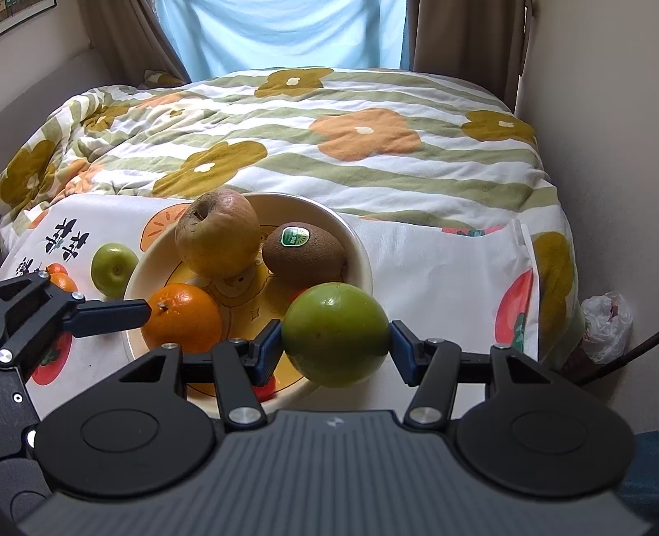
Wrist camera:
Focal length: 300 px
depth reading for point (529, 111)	929mm
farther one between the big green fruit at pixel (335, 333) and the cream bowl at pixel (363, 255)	the cream bowl
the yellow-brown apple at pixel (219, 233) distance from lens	210mm
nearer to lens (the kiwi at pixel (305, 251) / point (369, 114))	the kiwi at pixel (305, 251)
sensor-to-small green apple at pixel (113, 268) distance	228mm
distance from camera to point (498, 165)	605mm
